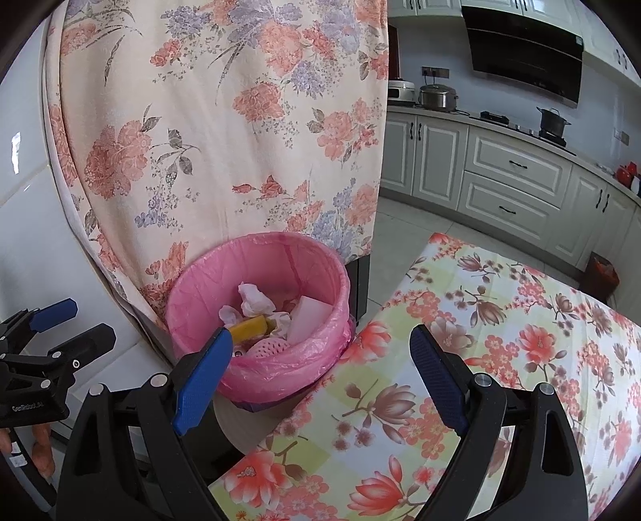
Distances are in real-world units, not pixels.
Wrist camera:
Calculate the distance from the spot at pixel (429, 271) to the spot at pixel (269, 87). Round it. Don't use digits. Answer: forty centimetres
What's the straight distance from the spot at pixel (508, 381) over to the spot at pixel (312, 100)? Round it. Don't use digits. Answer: fifty-six centimetres
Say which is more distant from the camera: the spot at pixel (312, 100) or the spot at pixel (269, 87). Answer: the spot at pixel (312, 100)
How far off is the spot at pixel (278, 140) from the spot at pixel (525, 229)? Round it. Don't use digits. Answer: one hundred sixty-seven centimetres
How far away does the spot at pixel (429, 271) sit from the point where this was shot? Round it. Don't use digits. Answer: forty centimetres
